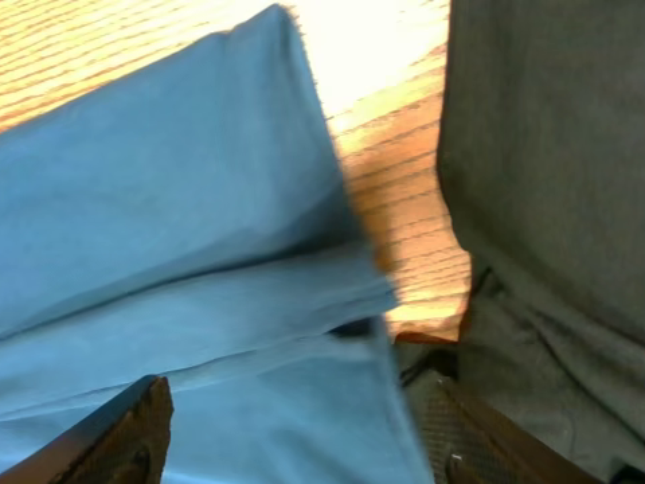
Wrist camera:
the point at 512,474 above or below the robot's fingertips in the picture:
below
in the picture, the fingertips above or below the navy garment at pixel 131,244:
below
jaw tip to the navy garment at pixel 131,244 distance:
17 centimeters
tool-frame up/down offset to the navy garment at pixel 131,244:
3 centimeters down
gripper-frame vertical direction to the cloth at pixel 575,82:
up
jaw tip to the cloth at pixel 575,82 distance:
17 centimeters
